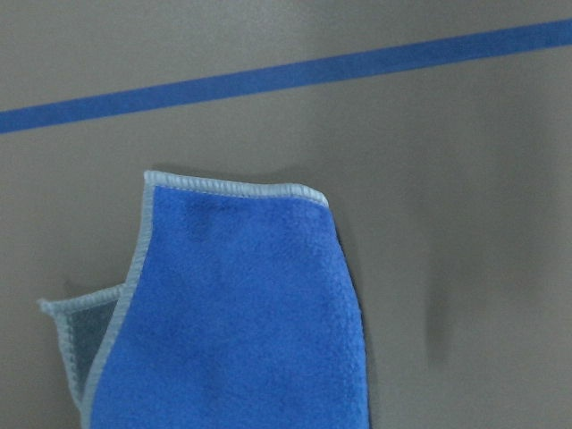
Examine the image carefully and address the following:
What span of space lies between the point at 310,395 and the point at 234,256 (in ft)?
0.200

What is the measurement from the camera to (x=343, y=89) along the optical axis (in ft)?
0.569

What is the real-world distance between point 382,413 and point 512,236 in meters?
0.094

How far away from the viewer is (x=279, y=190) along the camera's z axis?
16.5 cm

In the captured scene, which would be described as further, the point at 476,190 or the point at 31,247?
the point at 31,247

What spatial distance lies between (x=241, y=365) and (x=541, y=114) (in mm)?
155

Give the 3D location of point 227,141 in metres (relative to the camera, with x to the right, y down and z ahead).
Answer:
(-0.026, -0.031, 0.181)

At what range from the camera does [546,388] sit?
0.172 m

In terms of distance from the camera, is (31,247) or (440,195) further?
(31,247)

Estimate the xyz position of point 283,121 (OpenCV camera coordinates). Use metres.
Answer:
(-0.001, -0.039, 0.177)

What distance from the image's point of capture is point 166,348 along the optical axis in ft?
0.554

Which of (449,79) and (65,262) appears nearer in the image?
(449,79)

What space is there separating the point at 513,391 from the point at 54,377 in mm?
209

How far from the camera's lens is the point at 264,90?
177mm

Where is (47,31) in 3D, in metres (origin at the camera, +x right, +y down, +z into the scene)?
(-0.109, -0.083, 0.187)

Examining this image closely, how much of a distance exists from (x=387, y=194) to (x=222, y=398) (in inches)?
4.12

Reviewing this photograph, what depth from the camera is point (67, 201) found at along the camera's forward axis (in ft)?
0.628

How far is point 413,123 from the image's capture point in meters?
0.171

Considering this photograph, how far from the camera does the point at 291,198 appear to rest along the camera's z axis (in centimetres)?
16.5

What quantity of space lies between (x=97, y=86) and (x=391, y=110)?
0.130 meters

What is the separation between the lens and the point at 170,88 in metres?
0.182
